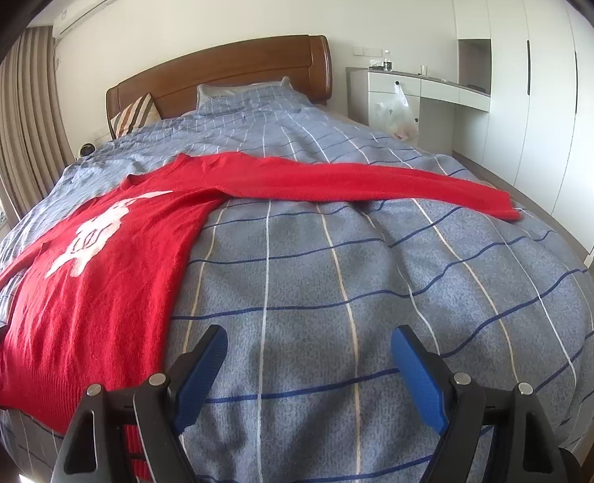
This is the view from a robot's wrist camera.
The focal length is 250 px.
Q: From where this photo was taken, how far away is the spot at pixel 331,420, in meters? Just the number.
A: 0.091
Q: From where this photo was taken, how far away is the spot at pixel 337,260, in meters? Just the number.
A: 0.173
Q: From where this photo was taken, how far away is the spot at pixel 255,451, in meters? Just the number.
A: 0.083
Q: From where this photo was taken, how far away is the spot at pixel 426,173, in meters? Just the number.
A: 0.259
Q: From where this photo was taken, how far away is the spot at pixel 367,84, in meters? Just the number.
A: 1.352
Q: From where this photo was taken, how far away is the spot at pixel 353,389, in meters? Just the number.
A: 0.099
